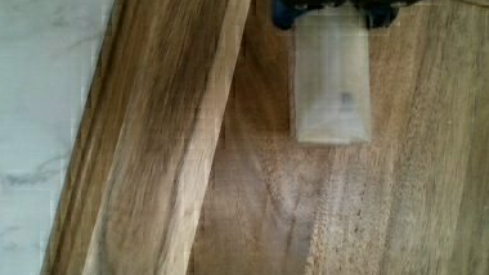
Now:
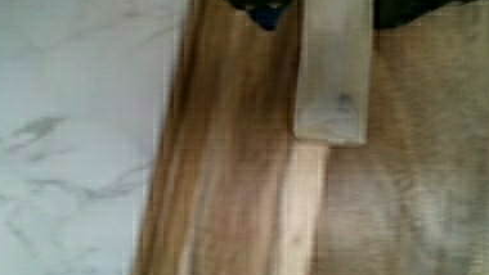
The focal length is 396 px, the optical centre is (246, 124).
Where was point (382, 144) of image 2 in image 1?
[255, 139]
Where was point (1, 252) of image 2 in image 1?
out of view
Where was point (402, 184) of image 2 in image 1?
[268, 169]
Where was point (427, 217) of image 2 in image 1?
[285, 194]
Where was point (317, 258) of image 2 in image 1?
[203, 227]
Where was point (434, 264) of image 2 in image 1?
[287, 227]
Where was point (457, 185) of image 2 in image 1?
[306, 170]
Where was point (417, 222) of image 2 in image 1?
[277, 197]
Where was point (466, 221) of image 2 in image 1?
[311, 196]
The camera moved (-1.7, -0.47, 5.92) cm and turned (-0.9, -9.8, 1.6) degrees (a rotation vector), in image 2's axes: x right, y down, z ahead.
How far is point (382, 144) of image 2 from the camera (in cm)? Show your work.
Same point in image 1: (255, 139)
Lens distortion: small
With the camera's turn undone = (255, 139) rotated by (0.9, 9.8, -1.6) degrees = (324, 132)
Parallax in x = 324 − 382 = -58 px
Pixels from centre = 324 − 246 = 78 px
Depth = (focal length × move right − pixels from centre × move ahead) / parallax = (396 × (-1.7) − 78 × 5.92) / (-58) = (-673.2 − 461.76) / (-58) = -1134.96 / (-58) = 19.6 cm
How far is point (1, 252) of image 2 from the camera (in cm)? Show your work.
Same point in image 1: out of view, so can't triangulate
Depth by eye ≈ 25.2 cm
